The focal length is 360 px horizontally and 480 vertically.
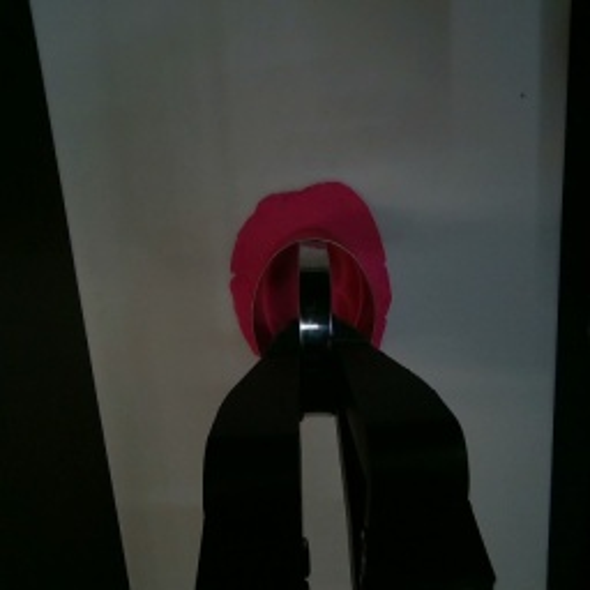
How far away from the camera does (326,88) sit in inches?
7.34

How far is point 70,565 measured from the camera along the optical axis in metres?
0.239

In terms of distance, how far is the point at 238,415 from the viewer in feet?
0.263

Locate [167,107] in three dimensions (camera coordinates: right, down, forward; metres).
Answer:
(-0.068, -0.075, 0.190)

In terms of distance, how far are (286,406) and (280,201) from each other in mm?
126

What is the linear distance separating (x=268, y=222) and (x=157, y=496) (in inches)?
5.87

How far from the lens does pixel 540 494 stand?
0.731 ft

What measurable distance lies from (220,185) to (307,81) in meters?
0.061

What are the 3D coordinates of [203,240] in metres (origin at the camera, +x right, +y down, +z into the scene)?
(-0.051, -0.023, 0.201)

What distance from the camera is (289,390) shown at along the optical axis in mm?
90

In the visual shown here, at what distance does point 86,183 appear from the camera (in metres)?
0.197

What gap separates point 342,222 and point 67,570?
248 millimetres

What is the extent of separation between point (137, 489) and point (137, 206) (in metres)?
0.134

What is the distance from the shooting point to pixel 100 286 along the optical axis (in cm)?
20.7

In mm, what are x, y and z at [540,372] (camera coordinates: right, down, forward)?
(144, 34, 209)

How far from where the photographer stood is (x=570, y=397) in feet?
0.696

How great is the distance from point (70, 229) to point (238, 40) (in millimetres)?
121

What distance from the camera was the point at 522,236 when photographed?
7.75 inches
